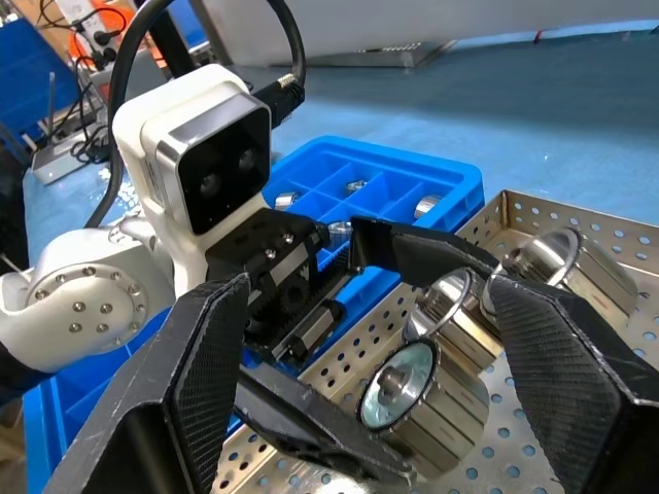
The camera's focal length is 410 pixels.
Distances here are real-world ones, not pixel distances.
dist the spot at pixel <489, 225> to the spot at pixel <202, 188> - 25.0 centimeters
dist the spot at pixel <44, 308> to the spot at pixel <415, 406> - 16.7 centimeters
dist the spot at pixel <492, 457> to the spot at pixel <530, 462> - 1.7 centimeters
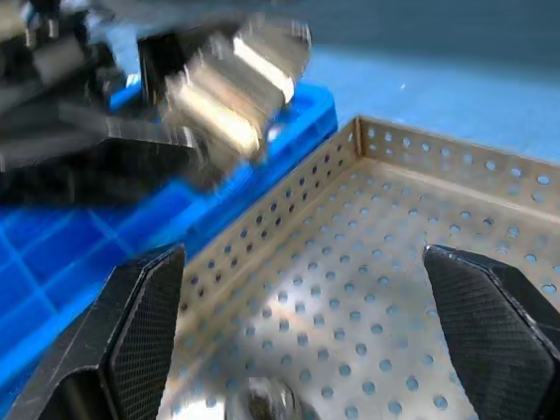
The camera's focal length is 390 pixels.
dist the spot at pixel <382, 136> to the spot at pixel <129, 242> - 20.0 centimeters
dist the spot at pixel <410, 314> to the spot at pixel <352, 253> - 5.2 centimeters
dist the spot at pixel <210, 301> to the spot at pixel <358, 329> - 9.2 centimeters
